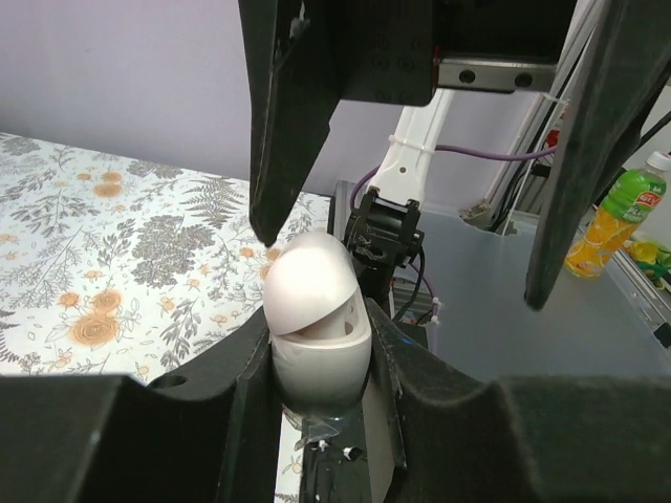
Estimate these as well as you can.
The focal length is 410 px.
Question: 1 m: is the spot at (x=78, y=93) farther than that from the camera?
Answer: No

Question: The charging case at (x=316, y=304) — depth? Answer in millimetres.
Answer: 92 mm

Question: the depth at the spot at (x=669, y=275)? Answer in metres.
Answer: 2.133 m

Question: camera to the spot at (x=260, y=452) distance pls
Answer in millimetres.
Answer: 83 mm

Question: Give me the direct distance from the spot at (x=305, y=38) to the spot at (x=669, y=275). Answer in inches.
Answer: 106.3 in

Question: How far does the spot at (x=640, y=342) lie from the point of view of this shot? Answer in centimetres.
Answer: 59.9 cm

